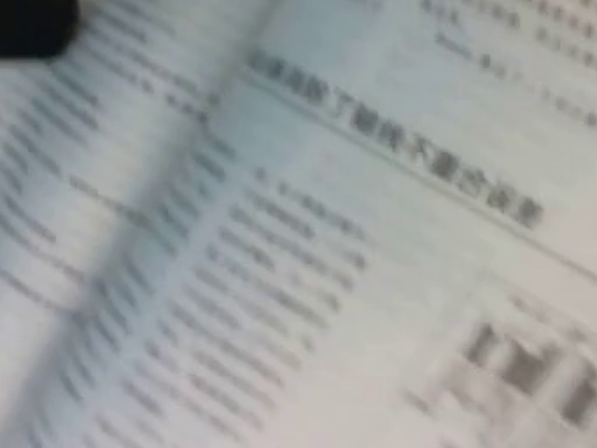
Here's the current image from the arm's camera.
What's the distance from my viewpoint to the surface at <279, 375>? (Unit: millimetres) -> 222
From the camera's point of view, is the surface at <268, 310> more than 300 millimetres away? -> No
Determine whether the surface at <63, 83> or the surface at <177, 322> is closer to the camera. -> surface at <177, 322>
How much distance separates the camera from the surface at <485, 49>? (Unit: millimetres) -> 214
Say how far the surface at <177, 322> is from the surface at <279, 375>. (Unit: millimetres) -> 27
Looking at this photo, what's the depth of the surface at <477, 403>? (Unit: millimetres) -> 212
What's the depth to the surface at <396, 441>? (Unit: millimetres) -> 216
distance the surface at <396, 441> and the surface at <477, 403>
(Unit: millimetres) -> 18
